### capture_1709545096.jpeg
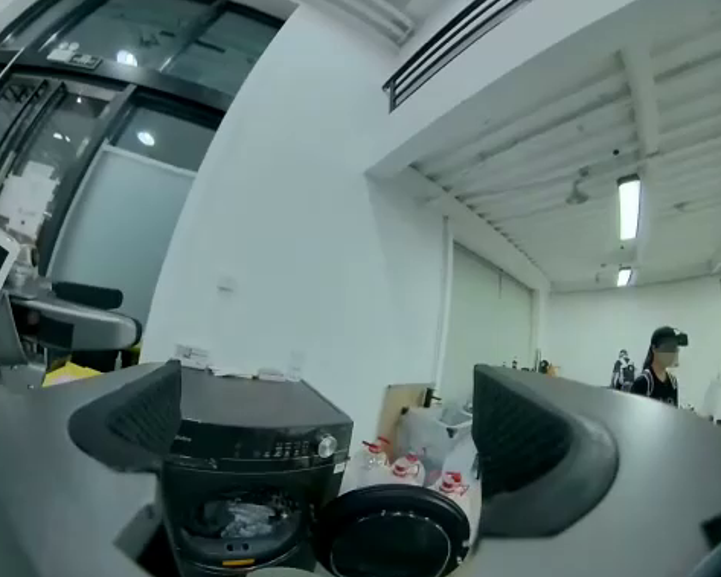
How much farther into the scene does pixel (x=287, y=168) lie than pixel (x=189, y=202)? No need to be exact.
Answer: Pixel (x=287, y=168) is 0.4 m farther back.
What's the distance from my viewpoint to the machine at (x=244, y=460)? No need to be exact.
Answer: Maybe 0.5 m.
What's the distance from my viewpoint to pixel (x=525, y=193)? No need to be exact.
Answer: 2.1 m, roughly.
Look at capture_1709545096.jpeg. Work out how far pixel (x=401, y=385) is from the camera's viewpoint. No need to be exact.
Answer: It's roughly 1.9 m from the lens.
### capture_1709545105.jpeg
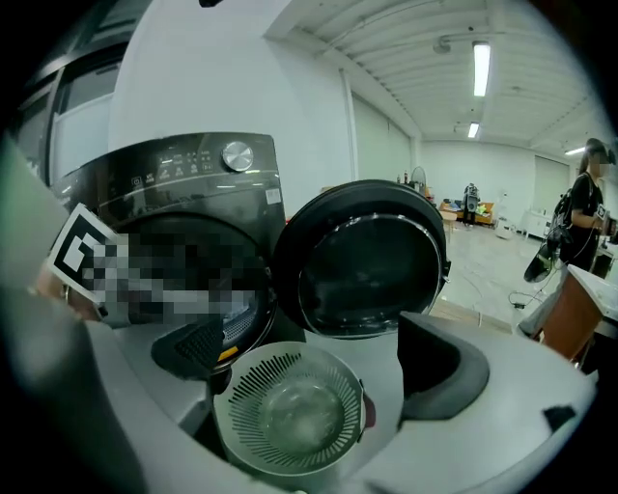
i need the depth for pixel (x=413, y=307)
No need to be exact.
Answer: Estimated at 0.3 m.
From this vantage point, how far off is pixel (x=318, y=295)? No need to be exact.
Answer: The depth is 0.3 m.
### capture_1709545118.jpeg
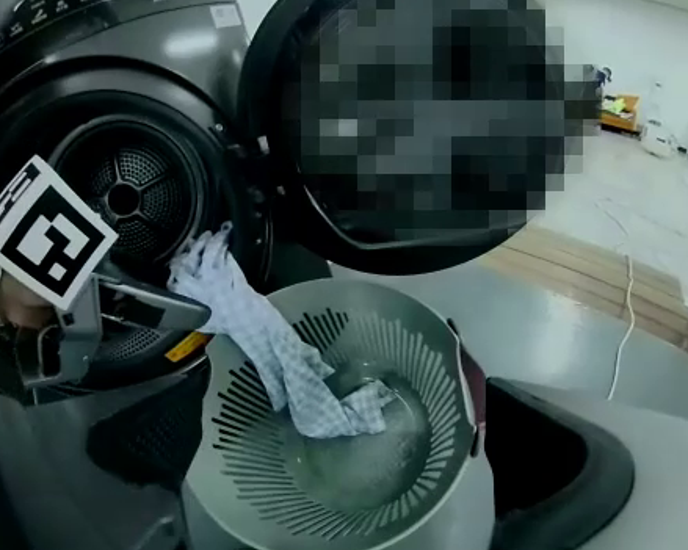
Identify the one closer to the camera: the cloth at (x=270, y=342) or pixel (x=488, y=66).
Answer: Pixel (x=488, y=66) is closer to the camera.
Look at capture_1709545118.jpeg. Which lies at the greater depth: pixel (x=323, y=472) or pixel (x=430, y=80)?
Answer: Farther: pixel (x=323, y=472)
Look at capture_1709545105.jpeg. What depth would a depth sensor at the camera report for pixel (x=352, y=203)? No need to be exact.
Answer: 0.3 m from the camera.
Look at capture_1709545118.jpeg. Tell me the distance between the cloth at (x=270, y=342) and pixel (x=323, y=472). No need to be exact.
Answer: Straight line: 0.3 m.
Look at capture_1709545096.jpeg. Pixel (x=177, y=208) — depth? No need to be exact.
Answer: 1.2 m, roughly.
